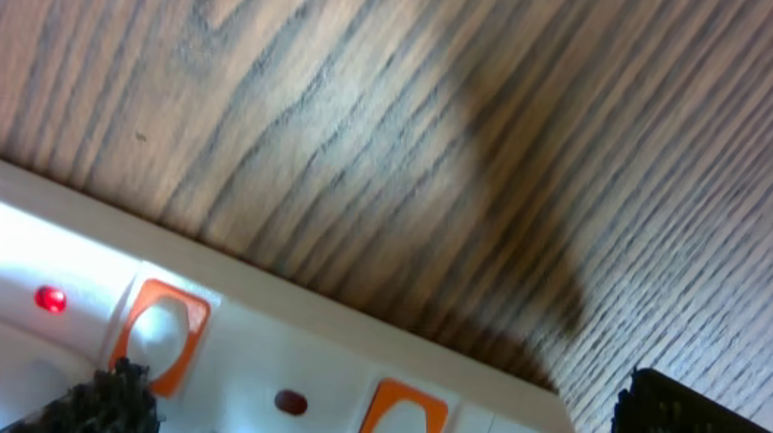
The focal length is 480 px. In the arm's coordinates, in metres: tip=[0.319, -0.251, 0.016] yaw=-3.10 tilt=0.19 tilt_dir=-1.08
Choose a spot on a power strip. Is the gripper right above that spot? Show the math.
Power strip: pixel (310, 395)
Where the gripper would land: (398, 375)
Gap right in the picture ≈ -0.018 m
Gap up in the picture ≈ -0.003 m
Picture right, in the arm's axes = (cos(yaw), sin(yaw)) = (cos(-3.10), sin(-3.10)) = (-0.999, -0.042)
Picture up, in the arm's axes = (-sin(yaw), cos(yaw)) = (0.042, -0.999)
Move = gap right × picture right + gap up × picture up = -0.018 × (-0.999, -0.042) + (-0.003) × (0.042, -0.999) = (0.018, 0.004) m
Goal = tip + move = (0.319, -0.251) + (0.018, 0.004) = (0.337, -0.247) m
Length of the move = √(0.018² + 0.004²) = 0.018 m
Lined up (within 0.02 m)? 0.018 < 0.02, so yes
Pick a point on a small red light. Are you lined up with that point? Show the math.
Small red light: pixel (50, 297)
Where the gripper would land: (398, 375)
Gap right in the picture ≈ -0.072 m
Gap up in the picture ≈ 0.016 m
Picture right, in the arm's axes = (cos(yaw), sin(yaw)) = (cos(-3.10), sin(-3.10)) = (-0.999, -0.042)
Picture up, in the arm's axes = (-sin(yaw), cos(yaw)) = (0.042, -0.999)
Move = gap right × picture right + gap up × picture up = -0.072 × (-0.999, -0.042) + 0.016 × (0.042, -0.999) = (0.073, -0.013) m
Goal = tip + move = (0.319, -0.251) + (0.073, -0.013) = (0.392, -0.264) m
Length of the move = √(0.073² + (-0.013)²) = 0.074 m
Lined up (within 0.02 m)? 0.074 ≥ 0.02, so no
